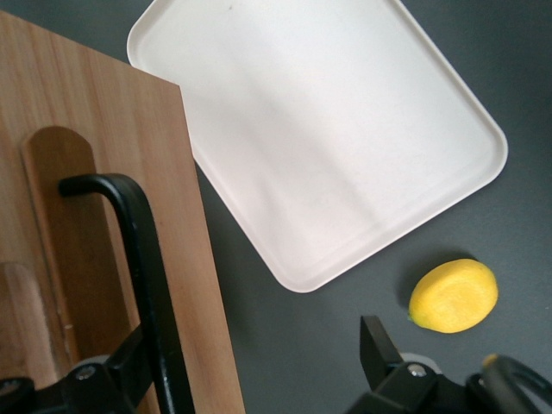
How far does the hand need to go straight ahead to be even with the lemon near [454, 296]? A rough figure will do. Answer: about 14 centimeters
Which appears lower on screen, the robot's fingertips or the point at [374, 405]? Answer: the point at [374, 405]
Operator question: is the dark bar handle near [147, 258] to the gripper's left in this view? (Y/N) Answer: Y
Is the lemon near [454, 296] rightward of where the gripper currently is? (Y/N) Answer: Y
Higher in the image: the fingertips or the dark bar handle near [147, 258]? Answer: the dark bar handle near [147, 258]
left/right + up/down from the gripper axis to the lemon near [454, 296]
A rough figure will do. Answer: right: 17 centimeters / down: 5 centimeters
